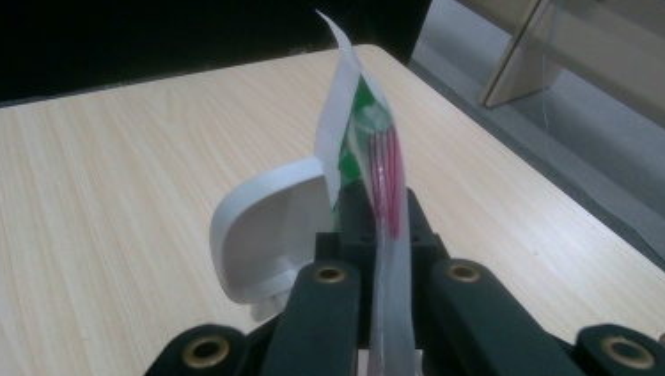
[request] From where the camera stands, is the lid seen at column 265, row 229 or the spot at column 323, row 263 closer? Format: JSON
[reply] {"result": "spot at column 323, row 263"}
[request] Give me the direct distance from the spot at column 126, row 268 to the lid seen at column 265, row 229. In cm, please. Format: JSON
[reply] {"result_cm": 19.9}
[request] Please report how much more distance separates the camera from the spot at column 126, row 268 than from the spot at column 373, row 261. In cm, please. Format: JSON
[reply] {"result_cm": 21.7}
